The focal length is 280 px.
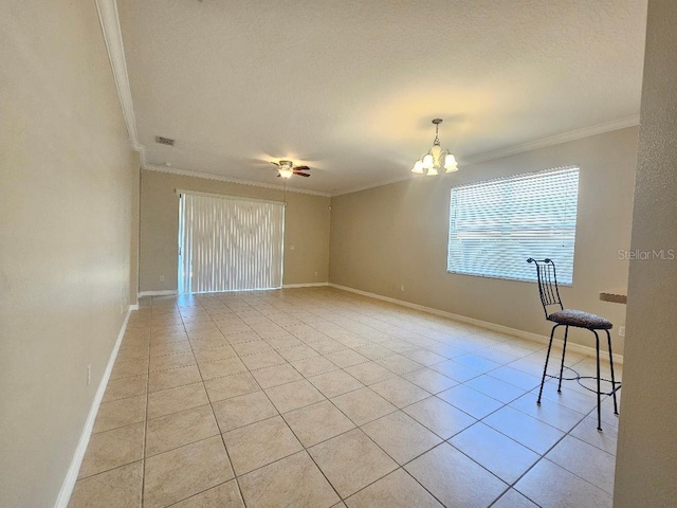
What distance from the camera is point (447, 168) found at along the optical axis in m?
3.18

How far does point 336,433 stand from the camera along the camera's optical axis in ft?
5.92

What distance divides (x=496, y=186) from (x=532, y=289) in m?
1.55

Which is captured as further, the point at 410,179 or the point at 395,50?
the point at 410,179

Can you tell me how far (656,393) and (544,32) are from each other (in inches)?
86.0

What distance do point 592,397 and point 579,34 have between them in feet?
8.99

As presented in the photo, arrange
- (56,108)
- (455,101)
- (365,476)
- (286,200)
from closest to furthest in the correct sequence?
(56,108), (365,476), (455,101), (286,200)

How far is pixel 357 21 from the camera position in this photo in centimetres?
184

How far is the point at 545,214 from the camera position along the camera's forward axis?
3672mm

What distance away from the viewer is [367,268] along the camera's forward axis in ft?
21.9

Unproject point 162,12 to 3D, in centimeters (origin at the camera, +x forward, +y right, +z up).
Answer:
(182, -114, 156)

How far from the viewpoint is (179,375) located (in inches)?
98.6

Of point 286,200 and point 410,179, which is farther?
point 286,200

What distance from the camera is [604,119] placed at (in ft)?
9.91

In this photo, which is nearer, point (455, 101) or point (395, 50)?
point (395, 50)

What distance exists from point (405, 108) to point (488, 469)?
3.02 metres

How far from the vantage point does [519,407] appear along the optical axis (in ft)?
7.13

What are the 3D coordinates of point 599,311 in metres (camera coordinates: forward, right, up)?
(3.24, 2.98, -0.66)

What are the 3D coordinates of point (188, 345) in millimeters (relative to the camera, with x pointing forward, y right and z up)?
(3199, -1693, -1035)

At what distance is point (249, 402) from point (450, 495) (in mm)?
1420

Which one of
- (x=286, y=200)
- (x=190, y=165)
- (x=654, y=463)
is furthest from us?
(x=286, y=200)

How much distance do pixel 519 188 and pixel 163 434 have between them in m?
4.67

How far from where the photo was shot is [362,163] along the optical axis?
197 inches
